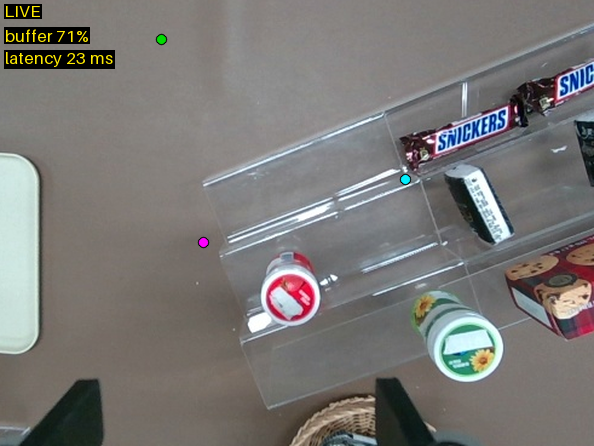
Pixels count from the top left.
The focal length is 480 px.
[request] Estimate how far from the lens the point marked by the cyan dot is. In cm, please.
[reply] 57.0 centimeters
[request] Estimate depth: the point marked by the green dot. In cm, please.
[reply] 55.4 centimeters
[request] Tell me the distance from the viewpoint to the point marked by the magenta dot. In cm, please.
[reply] 58.9 centimeters
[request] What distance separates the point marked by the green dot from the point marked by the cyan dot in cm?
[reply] 33.0 centimeters
